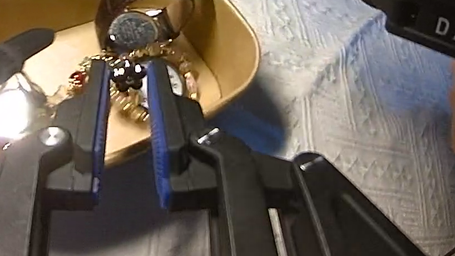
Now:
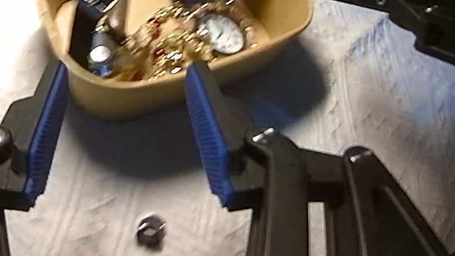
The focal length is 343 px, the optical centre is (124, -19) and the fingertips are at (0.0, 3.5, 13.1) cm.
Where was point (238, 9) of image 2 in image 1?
[177, 49]
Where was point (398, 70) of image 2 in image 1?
[375, 96]
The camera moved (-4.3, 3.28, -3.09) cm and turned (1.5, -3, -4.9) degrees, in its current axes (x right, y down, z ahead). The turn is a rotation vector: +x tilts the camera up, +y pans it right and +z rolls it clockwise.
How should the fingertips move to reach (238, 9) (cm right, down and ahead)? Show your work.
Same point in image 1: (177, 49)
Lens distortion: small
With the camera's turn undone = (177, 49) rotated by (-1.5, 3, 4.9) degrees = (189, 64)
Shift in y = 64 − 9 = 55 px
Pixels from centre = 64 − (-19) = 83 px
Depth = (focal length × move down − pixels from centre × move ahead) ÷ shift = (343 × 3.28 − 83 × (-3.09)) ÷ 55 = (1125.04 − (-256.47)) ÷ 55 = 1381.51 ÷ 55 = 25.1 cm
Right of the camera ≈ 8.7 cm
Down from the camera ≈ 2.1 cm
From the fingertips = (right, down, depth) − fingertips = (8.7, 2.1, 25.1) − (0.0, 3.5, 13.1) = (8.7, -1.4, 12.0) cm
Would the fingertips close on that exact spot? no
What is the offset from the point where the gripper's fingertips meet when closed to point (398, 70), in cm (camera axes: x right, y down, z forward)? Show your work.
Same point in image 1: (375, 96)
Lens distortion: too large to triangulate
Depth ≈ 22.0 cm
Right of the camera ≈ 23.9 cm
Down from the camera ≈ 7.7 cm
From the fingertips = (right, down, depth) − fingertips = (23.9, 7.7, 22.0) − (0.0, 3.5, 13.1) = (23.9, 4.2, 8.9) cm
Would the fingertips close on that exact spot? no
